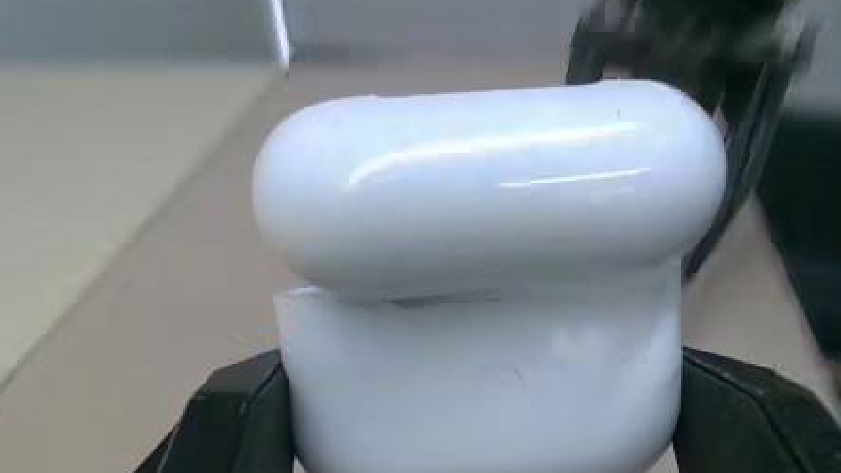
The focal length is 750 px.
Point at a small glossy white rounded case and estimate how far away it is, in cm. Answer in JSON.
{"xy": [487, 244], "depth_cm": 7.8}
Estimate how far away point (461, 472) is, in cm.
8.9
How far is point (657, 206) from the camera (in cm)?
7.7
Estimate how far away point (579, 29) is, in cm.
26.2
